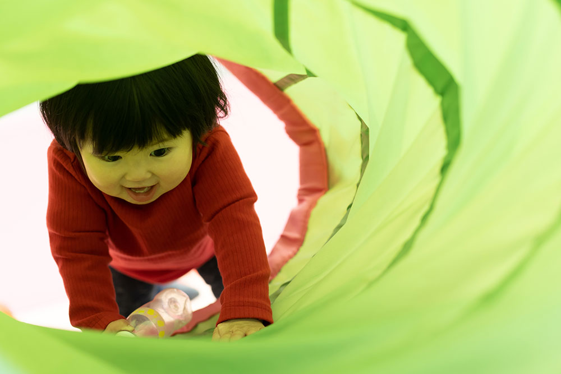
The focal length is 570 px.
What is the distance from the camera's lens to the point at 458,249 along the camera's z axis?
600mm

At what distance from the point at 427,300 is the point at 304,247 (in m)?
0.63

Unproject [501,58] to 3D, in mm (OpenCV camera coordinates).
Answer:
(243, -142, 631)

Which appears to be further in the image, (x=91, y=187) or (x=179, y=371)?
(x=91, y=187)

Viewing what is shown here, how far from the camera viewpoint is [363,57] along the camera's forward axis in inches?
35.1

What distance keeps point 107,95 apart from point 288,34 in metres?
0.36

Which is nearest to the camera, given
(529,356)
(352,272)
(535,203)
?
(529,356)

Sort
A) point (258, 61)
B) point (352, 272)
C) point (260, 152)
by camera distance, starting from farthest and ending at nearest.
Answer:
point (260, 152), point (258, 61), point (352, 272)

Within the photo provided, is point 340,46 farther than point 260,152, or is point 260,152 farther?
point 260,152

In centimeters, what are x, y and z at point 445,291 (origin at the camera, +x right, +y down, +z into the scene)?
(16, 10, 57)

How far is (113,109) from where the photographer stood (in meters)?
0.73

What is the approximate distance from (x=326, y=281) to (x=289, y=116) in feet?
2.26

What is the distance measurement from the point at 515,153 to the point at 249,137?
95 centimetres

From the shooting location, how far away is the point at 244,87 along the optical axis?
1.44 metres

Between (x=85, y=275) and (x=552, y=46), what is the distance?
775 millimetres

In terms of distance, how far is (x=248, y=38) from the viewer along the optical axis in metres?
0.88

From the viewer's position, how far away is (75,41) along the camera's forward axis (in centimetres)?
55

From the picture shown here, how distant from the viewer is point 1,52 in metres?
0.49

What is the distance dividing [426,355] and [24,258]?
114 centimetres

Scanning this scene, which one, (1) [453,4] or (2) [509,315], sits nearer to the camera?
(2) [509,315]

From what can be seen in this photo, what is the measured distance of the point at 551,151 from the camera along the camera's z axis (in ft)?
1.92

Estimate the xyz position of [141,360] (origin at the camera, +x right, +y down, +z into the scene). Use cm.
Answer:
(-13, 16, 53)

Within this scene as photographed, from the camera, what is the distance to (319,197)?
4.26 feet
